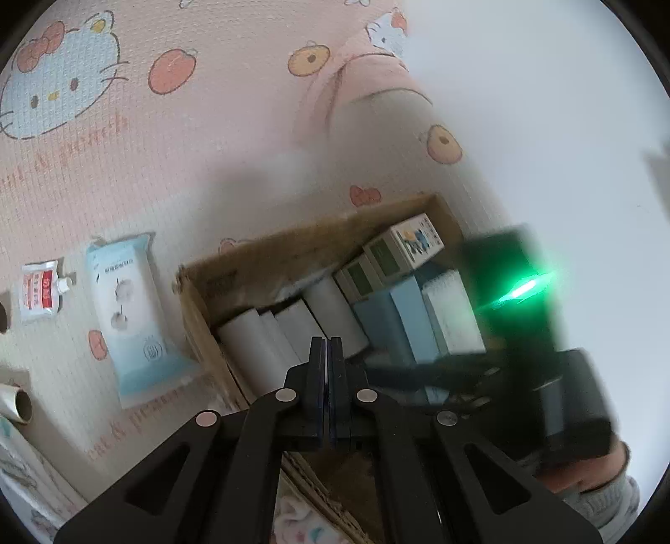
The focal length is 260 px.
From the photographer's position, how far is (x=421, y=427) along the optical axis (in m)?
0.067

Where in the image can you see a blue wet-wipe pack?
(130, 314)

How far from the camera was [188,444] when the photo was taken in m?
0.053

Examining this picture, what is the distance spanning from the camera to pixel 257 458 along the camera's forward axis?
2.02 inches

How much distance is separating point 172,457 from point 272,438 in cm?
3.1

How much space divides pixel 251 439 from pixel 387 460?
3.6cm

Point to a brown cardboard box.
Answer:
(268,250)

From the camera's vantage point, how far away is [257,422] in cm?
6.5

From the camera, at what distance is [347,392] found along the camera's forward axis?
85mm

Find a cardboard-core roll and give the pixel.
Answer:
(19, 404)

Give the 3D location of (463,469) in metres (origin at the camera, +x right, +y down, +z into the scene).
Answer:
(0.033, 0.048, 0.045)

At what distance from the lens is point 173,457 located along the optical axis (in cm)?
4.9

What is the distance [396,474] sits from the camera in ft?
0.151

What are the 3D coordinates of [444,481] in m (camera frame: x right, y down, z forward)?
(0.030, 0.054, 0.048)

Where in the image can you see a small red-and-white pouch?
[39, 289]

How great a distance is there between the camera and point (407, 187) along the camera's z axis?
311 millimetres
